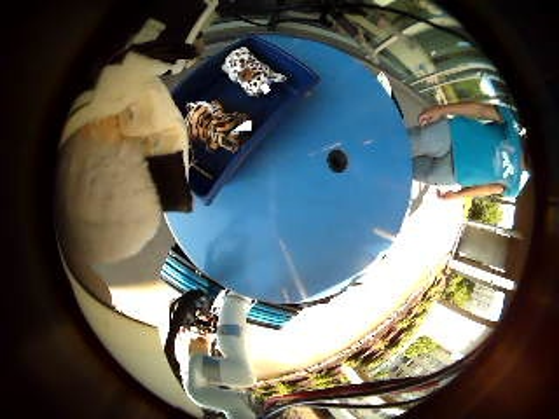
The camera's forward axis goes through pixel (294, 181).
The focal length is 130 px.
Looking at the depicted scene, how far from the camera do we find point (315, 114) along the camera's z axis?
36.2 cm

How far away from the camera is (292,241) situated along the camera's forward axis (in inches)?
15.05

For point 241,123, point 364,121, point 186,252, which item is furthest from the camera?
point 364,121

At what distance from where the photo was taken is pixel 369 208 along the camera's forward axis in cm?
45.6

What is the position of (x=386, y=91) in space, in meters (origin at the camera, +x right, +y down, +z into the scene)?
(0.470, -0.501, 0.444)

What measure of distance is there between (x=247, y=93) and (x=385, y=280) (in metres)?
2.514

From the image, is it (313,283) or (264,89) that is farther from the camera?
(313,283)

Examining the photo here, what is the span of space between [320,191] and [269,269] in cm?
28.9

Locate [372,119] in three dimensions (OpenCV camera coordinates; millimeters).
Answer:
(325, -294, 426)

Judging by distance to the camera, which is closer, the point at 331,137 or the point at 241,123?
the point at 241,123

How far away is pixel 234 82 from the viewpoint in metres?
0.286

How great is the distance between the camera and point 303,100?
13.71 inches

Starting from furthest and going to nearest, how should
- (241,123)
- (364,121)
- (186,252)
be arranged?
(364,121)
(186,252)
(241,123)

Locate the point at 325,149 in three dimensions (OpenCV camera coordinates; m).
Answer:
(0.105, -0.134, 0.382)

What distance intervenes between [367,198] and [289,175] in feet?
1.020

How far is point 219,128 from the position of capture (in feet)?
0.698

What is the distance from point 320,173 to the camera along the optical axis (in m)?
0.385

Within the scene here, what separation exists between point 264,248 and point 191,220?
22.1cm

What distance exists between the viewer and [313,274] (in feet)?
1.371

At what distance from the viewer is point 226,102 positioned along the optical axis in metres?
0.288

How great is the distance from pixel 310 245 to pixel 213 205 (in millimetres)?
305

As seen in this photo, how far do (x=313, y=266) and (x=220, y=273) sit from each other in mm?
301

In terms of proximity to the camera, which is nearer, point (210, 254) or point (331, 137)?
point (210, 254)
